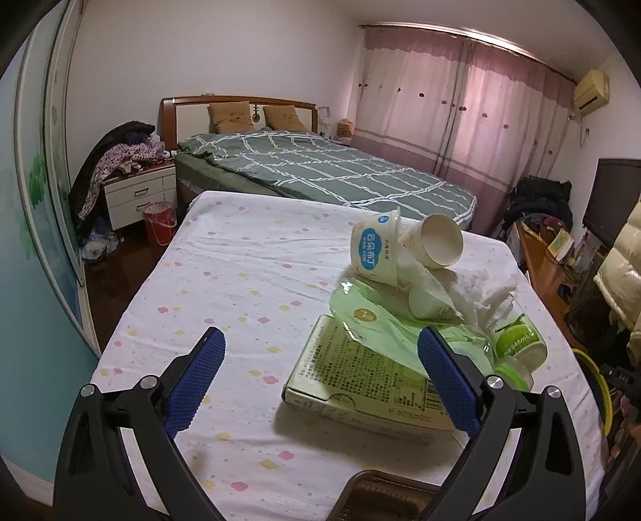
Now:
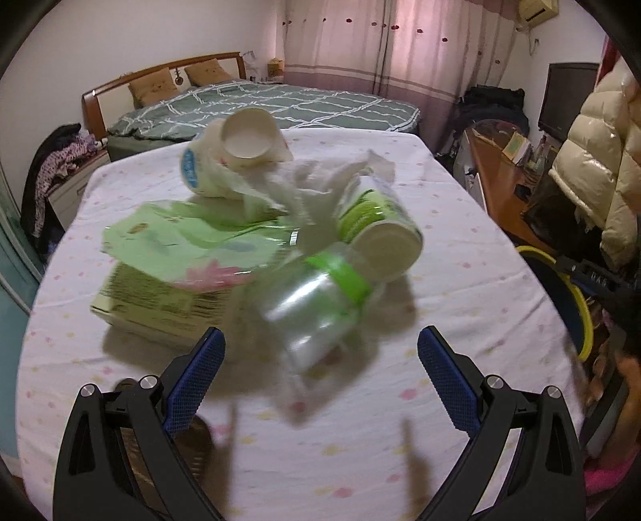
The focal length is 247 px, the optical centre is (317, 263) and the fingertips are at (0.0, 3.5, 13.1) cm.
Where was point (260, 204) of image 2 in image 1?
[440, 307]
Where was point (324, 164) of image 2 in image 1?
[480, 279]
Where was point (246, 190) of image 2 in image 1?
[438, 295]
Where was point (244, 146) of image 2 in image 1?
[438, 253]
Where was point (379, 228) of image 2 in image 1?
[533, 347]
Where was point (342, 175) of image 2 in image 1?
[498, 294]
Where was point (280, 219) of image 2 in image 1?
[463, 327]
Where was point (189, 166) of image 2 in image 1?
[371, 248]
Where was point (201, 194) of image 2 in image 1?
[365, 275]
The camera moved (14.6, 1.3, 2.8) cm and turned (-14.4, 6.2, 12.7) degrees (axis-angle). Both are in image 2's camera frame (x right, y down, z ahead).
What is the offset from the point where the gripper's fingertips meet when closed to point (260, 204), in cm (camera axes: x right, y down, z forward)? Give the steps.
Match in image 1: (440, 307)
Lens distortion: too large to triangulate
Depth ~ 19.7 cm
Right of the camera ~ -4.8 cm
Down from the camera ~ -4.9 cm
From the fingertips = (right, down, depth) - fingertips = (-4.8, -4.9, 19.7) - (0.0, 3.5, 13.1) = (-4.8, -8.4, 6.6) cm
Between the fingers? no
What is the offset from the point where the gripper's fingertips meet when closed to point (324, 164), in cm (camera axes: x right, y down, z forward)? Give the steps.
Match in image 1: (480, 279)
Lens distortion: too large to triangulate
Depth ~ 21.1 cm
Right of the camera ~ 0.6 cm
Down from the camera ~ -9.0 cm
From the fingertips = (right, down, depth) - fingertips = (0.6, -9.0, 21.1) - (0.0, 3.5, 13.1) = (0.6, -12.5, 8.0) cm
Between the fingers? no
